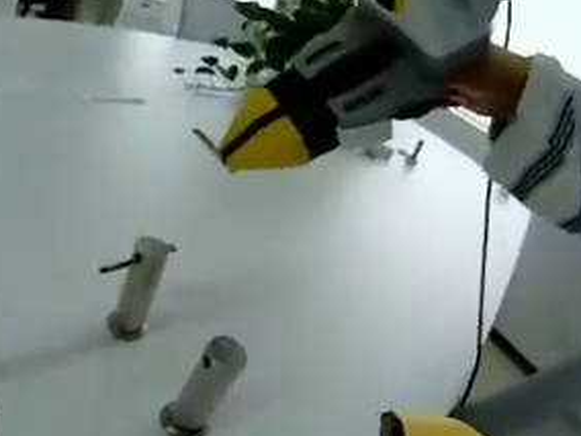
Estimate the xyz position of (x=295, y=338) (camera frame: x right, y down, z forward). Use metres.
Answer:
(0.006, 0.091, 0.321)

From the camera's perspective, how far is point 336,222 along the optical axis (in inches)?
21.35

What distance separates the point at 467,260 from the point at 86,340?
23.41 inches

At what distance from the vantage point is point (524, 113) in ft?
0.808

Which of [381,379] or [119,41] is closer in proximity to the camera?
[381,379]

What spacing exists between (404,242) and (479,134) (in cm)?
196.5

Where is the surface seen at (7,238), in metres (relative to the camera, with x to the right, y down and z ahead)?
(-0.199, 0.014, 0.260)

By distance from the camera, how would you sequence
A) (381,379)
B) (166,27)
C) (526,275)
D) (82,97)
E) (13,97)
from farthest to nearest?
(166,27)
(526,275)
(82,97)
(13,97)
(381,379)

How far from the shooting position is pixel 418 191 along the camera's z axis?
881 millimetres

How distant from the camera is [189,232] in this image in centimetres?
37.5

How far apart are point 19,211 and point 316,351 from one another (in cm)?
25.6

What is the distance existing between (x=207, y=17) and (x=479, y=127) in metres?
1.565

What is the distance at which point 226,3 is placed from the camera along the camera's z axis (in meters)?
1.665

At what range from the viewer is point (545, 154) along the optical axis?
242mm

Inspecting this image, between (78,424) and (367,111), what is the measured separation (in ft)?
0.742

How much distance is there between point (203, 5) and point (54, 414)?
5.725 ft

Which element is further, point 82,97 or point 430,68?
point 82,97

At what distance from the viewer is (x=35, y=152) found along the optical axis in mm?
372

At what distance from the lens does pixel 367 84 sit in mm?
240

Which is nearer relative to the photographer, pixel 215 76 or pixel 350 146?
pixel 350 146

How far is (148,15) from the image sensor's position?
9.796 ft

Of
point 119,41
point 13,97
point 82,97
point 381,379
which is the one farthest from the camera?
point 119,41

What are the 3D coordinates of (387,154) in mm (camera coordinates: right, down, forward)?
(228, -143, 978)
